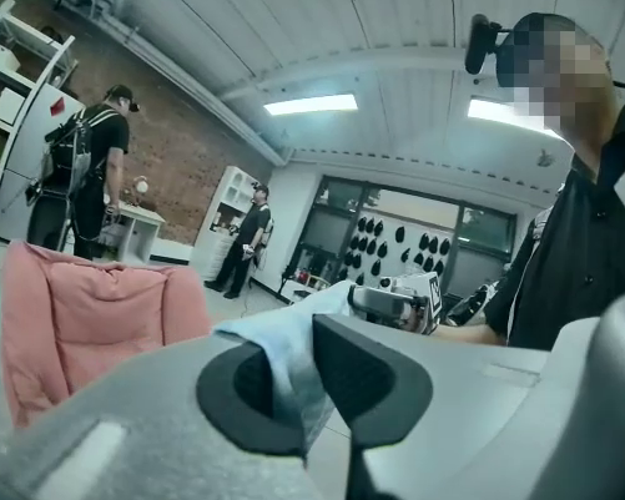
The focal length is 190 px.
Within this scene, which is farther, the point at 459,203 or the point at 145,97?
the point at 459,203

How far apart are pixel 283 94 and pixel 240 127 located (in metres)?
0.963

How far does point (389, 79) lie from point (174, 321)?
7.883 ft

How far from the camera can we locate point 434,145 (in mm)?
2004

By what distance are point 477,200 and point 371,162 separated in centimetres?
185.5

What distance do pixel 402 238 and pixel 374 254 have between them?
0.516m

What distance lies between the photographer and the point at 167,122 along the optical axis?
6.120 ft

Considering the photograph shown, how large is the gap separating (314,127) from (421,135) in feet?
5.172

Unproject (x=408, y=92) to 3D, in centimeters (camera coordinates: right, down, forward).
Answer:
(100.7, -155.1, 140.1)

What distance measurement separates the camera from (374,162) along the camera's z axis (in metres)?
2.861

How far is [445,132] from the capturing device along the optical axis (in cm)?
171.4

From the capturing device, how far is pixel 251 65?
1.546 m

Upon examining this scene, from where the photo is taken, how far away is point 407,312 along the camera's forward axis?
0.768 feet

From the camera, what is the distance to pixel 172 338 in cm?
54.3

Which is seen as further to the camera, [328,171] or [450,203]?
[328,171]

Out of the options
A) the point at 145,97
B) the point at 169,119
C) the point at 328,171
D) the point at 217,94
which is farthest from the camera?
the point at 328,171

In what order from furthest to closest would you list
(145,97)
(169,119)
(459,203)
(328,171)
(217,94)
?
(328,171) → (459,203) → (217,94) → (169,119) → (145,97)

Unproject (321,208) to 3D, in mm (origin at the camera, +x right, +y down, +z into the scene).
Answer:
(173, -795, 3577)

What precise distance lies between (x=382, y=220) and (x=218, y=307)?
2769 millimetres

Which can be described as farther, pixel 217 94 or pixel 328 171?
pixel 328 171

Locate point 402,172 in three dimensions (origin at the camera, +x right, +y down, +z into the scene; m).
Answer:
(1.434, -1.184, 2.662)

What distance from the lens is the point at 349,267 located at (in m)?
3.196

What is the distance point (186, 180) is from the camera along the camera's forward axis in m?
2.470
